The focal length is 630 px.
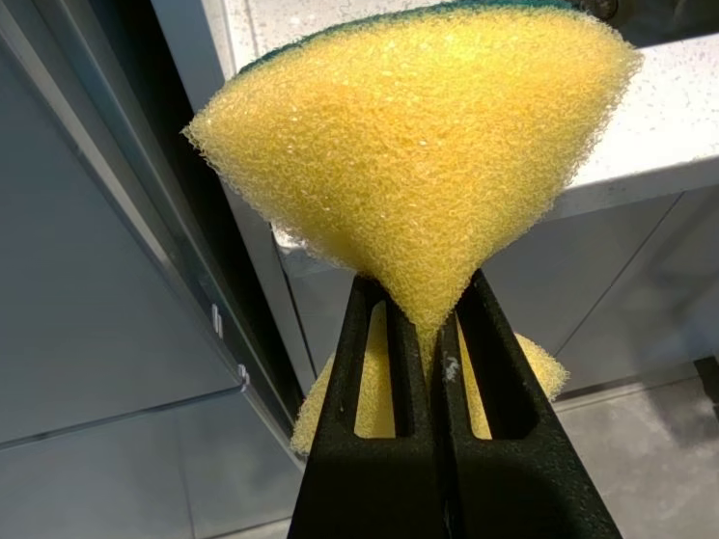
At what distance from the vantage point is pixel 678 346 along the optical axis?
2.893ft

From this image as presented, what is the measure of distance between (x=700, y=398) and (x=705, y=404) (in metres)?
0.013

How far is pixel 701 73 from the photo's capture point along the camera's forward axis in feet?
1.395

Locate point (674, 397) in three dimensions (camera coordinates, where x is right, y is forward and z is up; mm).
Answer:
(569, 1113, -232)

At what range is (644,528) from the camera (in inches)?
40.12

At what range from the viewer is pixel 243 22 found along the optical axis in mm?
404

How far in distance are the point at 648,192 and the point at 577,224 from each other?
0.228 feet

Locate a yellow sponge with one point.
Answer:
(412, 138)

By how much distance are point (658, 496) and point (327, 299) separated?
857mm

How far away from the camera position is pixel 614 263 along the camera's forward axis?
1.832ft

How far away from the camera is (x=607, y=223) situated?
0.482 meters

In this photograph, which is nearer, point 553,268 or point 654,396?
point 553,268

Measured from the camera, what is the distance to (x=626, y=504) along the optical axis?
3.406 feet

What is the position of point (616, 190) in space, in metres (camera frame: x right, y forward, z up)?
(0.167, 0.402, 0.051)

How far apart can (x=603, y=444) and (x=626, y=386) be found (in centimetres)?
11.3

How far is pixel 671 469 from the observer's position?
105.8cm
